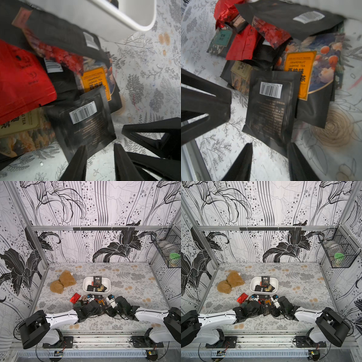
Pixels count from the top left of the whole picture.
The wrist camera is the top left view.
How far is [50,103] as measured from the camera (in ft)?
0.371

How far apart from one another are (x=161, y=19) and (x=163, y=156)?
1.163ft

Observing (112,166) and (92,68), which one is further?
(112,166)

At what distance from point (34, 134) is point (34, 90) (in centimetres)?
4.9

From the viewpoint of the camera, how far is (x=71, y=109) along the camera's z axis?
5.00 inches

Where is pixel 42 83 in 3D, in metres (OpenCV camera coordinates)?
(-0.042, -0.006, 0.094)

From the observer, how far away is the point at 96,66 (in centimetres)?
14.4

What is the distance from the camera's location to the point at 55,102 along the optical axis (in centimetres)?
11.6

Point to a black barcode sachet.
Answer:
(85, 124)

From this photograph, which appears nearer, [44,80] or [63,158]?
[44,80]

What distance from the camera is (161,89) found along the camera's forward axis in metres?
0.268

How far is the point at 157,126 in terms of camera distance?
0.425 ft

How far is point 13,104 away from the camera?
8.5cm

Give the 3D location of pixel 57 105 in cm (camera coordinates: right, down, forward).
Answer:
(-3.6, 1.6, 11.8)

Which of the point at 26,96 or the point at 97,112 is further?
the point at 97,112

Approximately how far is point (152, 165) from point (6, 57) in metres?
0.162

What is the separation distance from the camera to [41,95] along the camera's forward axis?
0.306 ft
